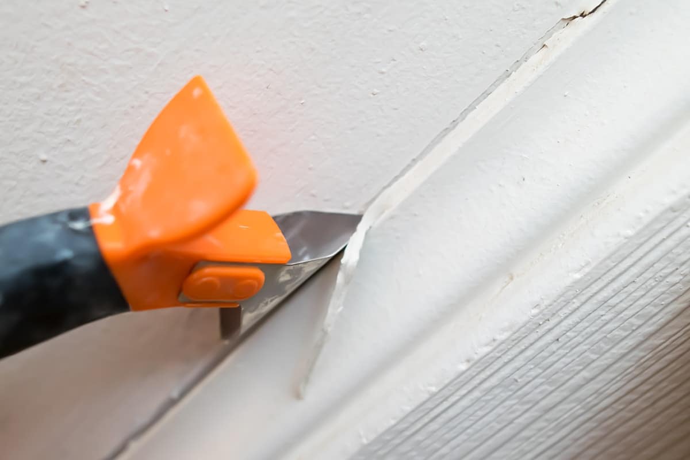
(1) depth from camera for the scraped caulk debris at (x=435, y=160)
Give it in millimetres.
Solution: Around 168 millimetres.
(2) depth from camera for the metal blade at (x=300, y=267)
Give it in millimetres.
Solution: Around 159 millimetres.
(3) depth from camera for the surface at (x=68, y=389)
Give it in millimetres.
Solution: Around 170 millimetres.
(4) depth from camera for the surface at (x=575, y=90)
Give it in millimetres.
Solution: Around 161 millimetres.
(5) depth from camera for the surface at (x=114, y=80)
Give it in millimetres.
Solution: Around 138 millimetres.
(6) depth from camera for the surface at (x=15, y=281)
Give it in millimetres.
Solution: Around 115 millimetres.
